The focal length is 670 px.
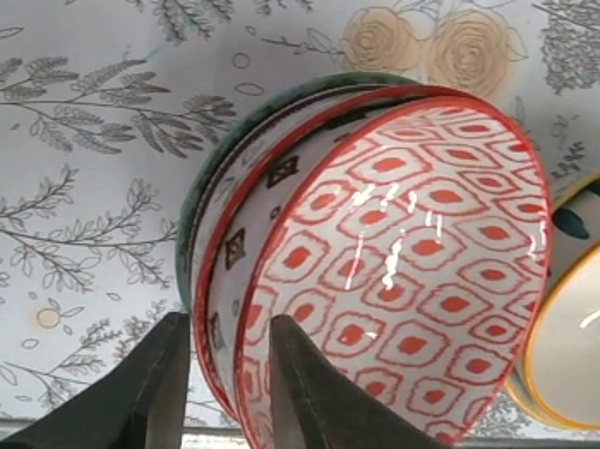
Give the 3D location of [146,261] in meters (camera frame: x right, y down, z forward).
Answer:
(-0.063, 0.015, 0.269)

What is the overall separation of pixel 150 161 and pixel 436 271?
0.116m

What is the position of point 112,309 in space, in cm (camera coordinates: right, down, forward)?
(-7.8, 3.5, 27.1)

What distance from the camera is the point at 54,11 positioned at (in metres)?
0.231

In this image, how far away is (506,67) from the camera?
0.952ft

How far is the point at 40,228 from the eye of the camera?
252 millimetres

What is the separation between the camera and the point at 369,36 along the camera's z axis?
0.268 m

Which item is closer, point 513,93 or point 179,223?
point 179,223

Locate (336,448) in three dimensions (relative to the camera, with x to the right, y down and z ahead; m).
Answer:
(0.004, 0.026, 0.077)

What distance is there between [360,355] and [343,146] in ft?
0.271

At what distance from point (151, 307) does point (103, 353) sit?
2.9cm

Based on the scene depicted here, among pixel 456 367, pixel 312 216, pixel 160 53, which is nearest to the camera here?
pixel 312 216

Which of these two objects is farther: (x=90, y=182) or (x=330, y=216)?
(x=90, y=182)

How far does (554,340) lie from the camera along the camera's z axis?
0.911ft

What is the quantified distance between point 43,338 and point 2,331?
1.7cm

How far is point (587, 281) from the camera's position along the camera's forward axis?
0.285m

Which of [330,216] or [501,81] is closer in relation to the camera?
[330,216]

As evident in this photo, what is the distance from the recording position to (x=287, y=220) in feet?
0.509

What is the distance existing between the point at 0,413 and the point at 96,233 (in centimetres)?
9.1

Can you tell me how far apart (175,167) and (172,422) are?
0.531 feet

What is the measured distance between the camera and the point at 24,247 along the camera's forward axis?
0.252 m

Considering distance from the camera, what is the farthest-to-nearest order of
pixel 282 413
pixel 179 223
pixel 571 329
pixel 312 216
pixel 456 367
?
1. pixel 571 329
2. pixel 179 223
3. pixel 456 367
4. pixel 312 216
5. pixel 282 413

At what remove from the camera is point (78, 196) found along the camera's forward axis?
0.253 metres
